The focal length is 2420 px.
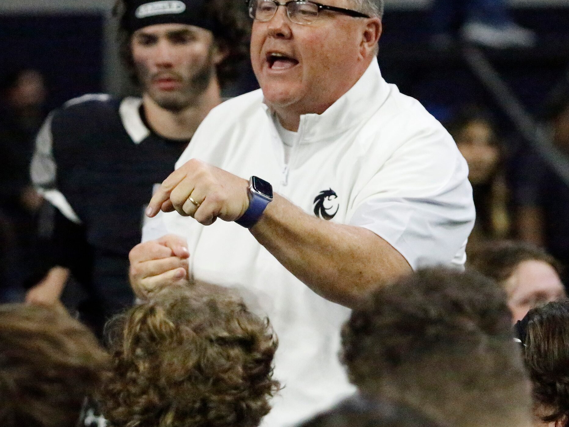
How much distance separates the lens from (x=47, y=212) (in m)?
8.68

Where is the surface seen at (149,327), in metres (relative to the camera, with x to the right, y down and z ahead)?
(-0.26, 0.22, 4.71)

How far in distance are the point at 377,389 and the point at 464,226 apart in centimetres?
187

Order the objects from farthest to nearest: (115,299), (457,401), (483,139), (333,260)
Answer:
(483,139) > (115,299) > (333,260) > (457,401)

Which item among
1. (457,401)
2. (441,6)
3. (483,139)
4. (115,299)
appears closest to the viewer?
(457,401)

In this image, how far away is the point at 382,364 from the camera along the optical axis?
403 cm

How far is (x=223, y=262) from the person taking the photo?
6020 mm

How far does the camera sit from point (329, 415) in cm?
341

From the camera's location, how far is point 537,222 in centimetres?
1398

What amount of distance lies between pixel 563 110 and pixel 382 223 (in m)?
9.37

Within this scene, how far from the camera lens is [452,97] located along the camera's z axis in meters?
17.4

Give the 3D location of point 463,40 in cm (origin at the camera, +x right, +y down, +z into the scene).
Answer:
(103, -99, 1383)

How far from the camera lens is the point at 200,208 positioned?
509 cm

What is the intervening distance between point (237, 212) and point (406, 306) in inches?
45.3

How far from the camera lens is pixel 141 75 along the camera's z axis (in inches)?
328

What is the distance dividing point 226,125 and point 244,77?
10.2 m

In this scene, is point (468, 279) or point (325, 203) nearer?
point (468, 279)

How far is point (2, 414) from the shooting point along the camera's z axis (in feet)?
12.9

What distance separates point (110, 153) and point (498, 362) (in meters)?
4.37

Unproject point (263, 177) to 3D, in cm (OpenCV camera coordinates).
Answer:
(-5, -9, 615)

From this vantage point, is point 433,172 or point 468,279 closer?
point 468,279

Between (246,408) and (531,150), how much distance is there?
10745 mm

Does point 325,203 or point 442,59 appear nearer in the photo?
point 325,203
